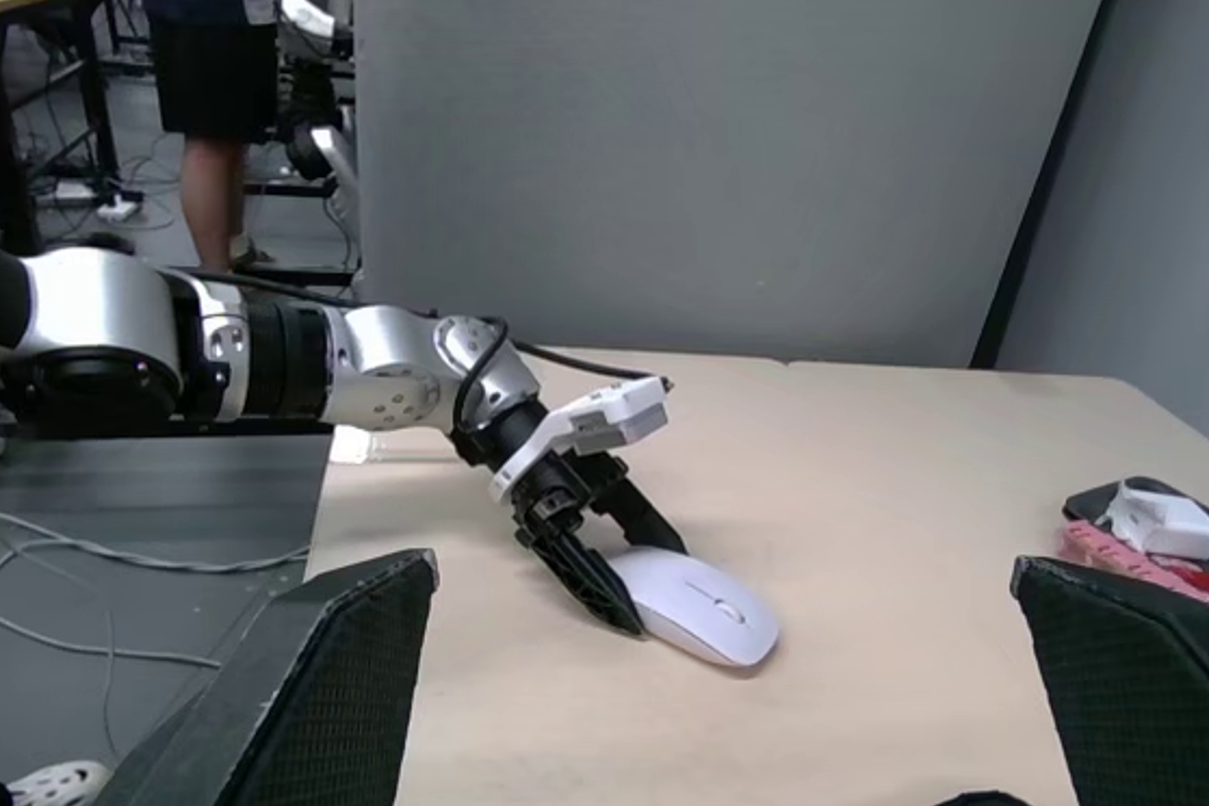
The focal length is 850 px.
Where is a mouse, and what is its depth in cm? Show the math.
Location: (692, 605)
Edge pixels: (612, 565), (772, 645)
Apparent size = sqrt((772 - 612)^2 + (645 - 565)^2) = 179 px
Real size ≈ 9.9 cm
Distance from the camera = focal length * real size / apparent size = 850 * 9.9 / 179 = 47.0 cm
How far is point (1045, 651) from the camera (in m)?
0.098
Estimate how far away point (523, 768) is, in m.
0.369
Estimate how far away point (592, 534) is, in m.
0.512
